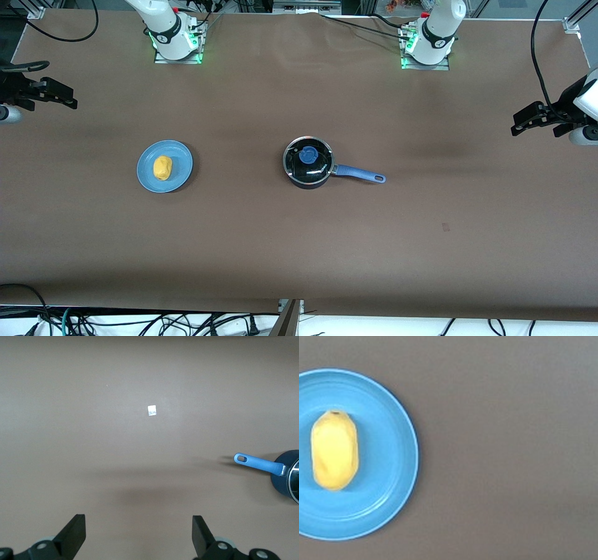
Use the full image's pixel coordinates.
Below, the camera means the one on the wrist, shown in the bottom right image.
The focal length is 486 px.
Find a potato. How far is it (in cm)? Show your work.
Position in the image: (334, 449)
Edge pixels: (334, 411), (334, 490)
Size in pixels = 490 − 411 = 79 px
Physical size ≈ 8.5 cm
Depth = focal length × physical size / size in pixels = 486 × 8.5 / 79 = 52.3 cm
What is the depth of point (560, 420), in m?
0.562
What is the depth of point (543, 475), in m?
0.579
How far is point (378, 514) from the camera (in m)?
0.578
